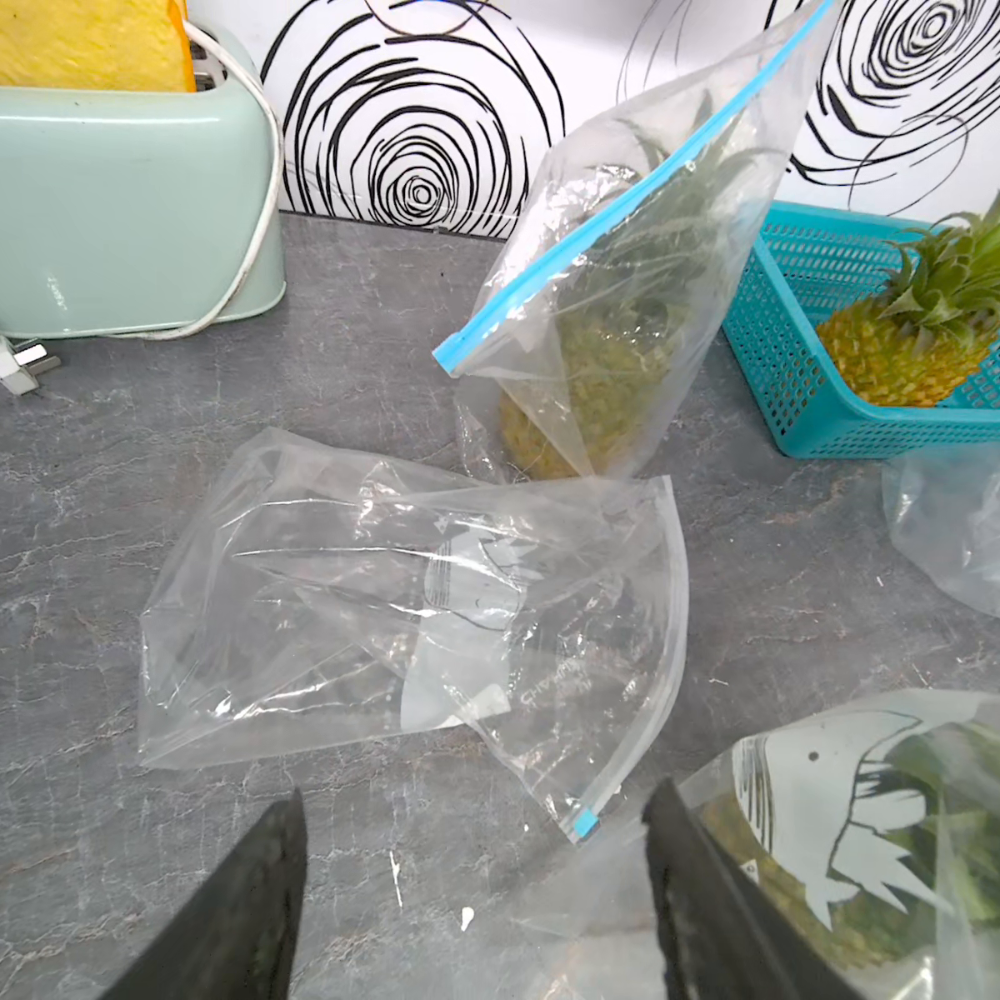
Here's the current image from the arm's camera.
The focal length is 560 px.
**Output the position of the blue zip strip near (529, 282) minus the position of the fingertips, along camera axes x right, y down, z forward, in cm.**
(2.6, -14.4, 15.5)

